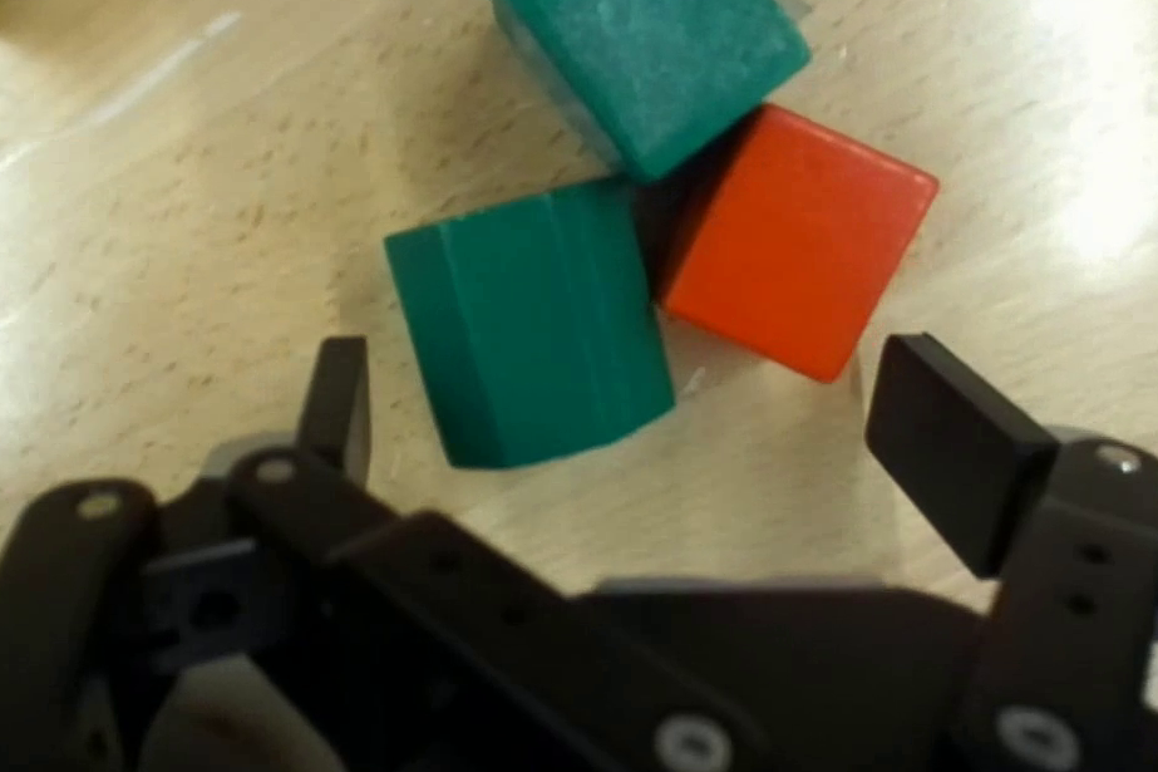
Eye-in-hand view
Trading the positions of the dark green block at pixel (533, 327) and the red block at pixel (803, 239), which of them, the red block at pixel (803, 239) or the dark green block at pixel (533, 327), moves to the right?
The dark green block
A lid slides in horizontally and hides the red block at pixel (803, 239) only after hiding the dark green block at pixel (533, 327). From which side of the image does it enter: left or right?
Left
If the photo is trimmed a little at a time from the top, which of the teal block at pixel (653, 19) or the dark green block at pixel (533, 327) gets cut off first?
The teal block
